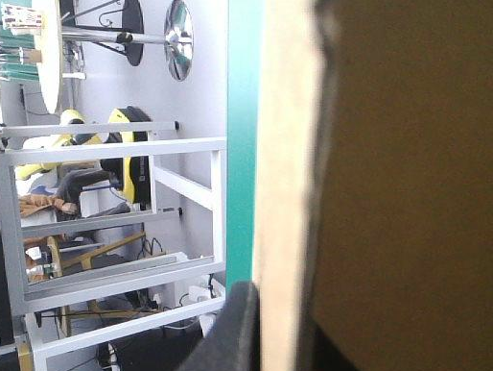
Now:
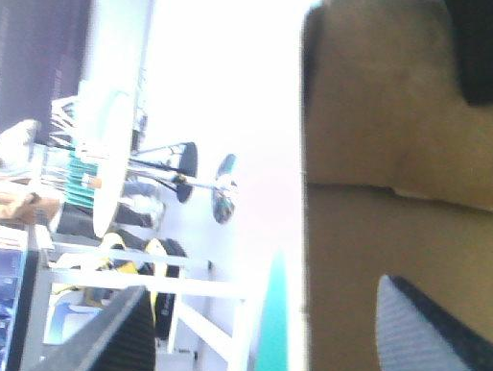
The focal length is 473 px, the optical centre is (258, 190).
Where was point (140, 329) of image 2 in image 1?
on the gripper
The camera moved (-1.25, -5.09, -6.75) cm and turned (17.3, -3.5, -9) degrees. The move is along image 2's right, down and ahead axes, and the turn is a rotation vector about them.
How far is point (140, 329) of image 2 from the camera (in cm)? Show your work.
Match in image 1: it moves with the camera, so can't triangulate
Depth by eye ≈ 10.7 cm
